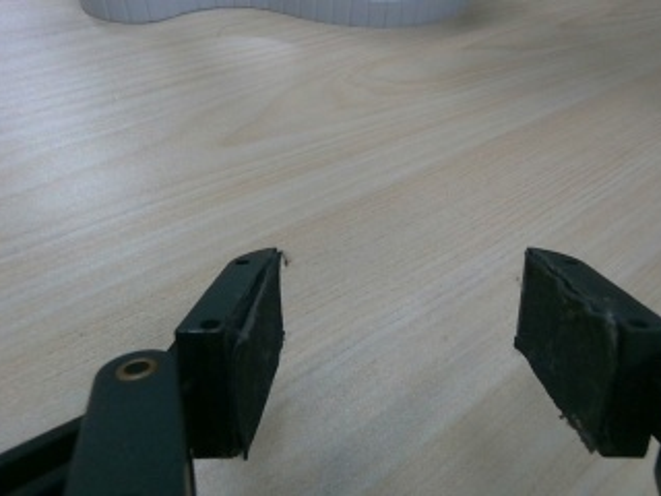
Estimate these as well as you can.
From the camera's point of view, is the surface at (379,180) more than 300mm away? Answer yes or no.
no
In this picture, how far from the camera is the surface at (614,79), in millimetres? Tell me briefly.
About 244mm from the camera.
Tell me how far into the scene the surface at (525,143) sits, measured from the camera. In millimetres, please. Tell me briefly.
192mm.
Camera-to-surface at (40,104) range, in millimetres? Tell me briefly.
Looks like 191mm.
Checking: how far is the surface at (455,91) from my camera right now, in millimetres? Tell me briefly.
Depth: 218mm.
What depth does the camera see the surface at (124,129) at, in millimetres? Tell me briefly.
183mm, roughly.
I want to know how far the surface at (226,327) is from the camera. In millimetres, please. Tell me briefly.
68mm or so.
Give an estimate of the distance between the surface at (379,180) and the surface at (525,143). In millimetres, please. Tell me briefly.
Roughly 74mm.
